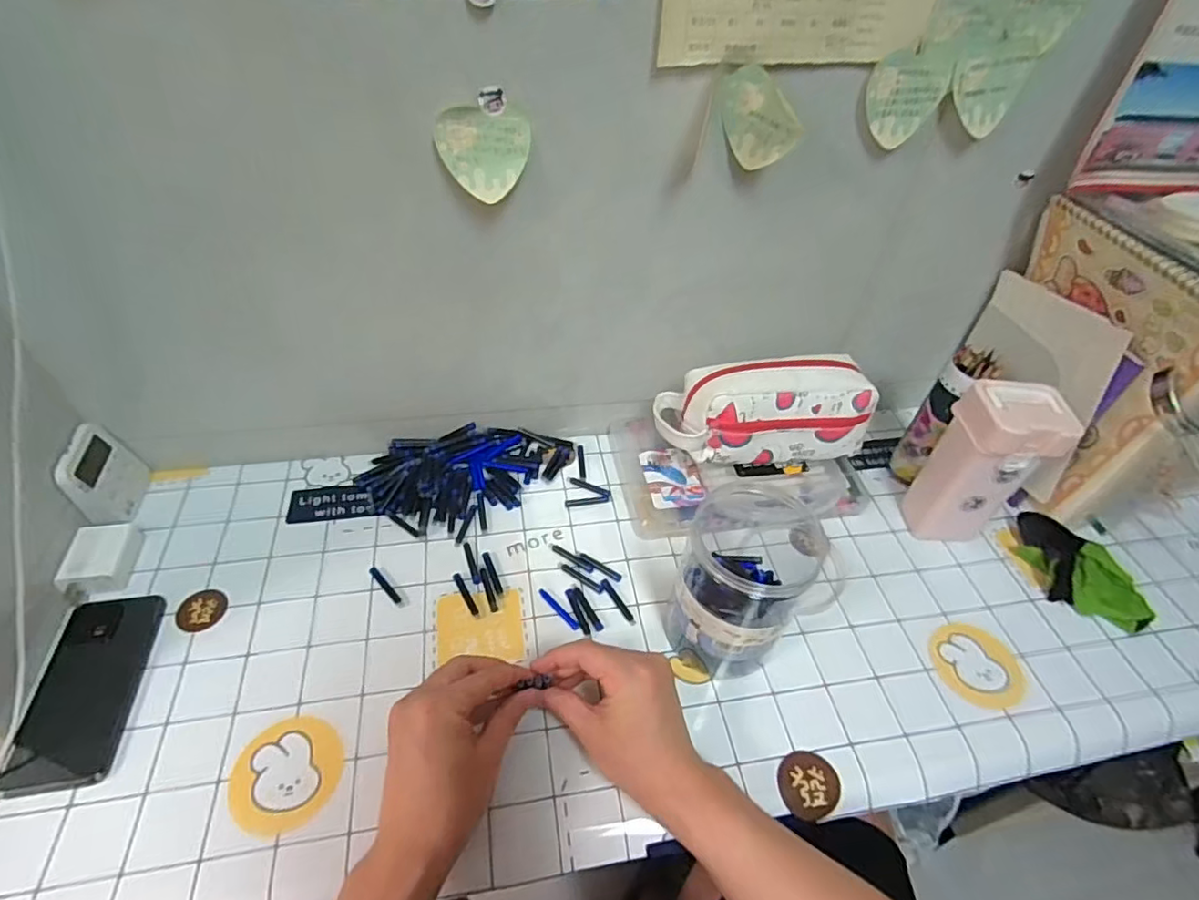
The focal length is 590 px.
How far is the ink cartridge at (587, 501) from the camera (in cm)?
63.5
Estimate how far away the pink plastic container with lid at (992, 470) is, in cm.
58.3
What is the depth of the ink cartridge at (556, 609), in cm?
54.5
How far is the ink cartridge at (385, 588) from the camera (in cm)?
54.8
